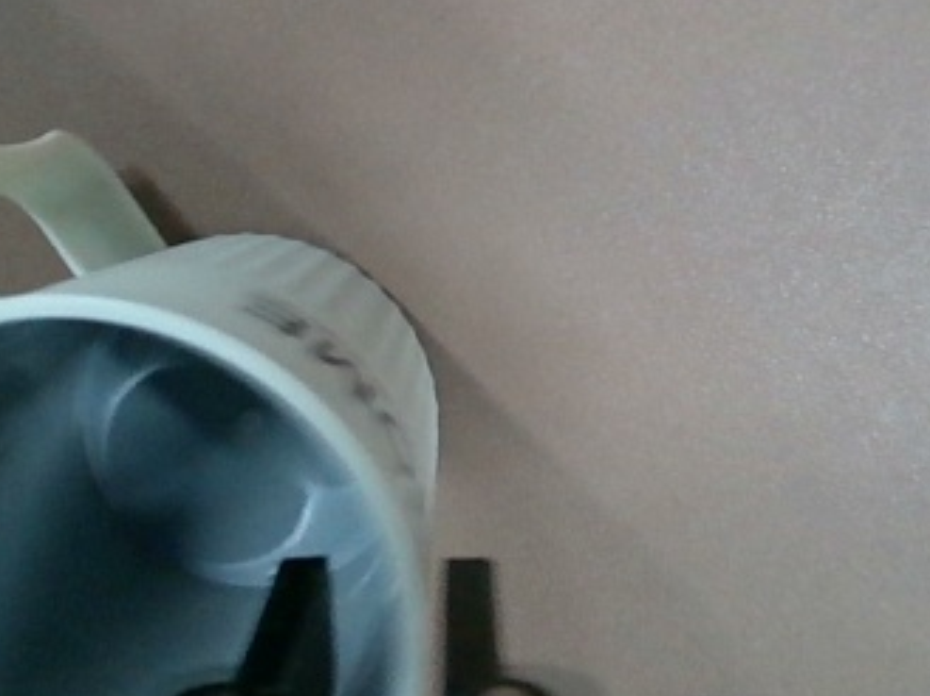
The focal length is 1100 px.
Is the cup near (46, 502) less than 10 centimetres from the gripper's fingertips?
yep

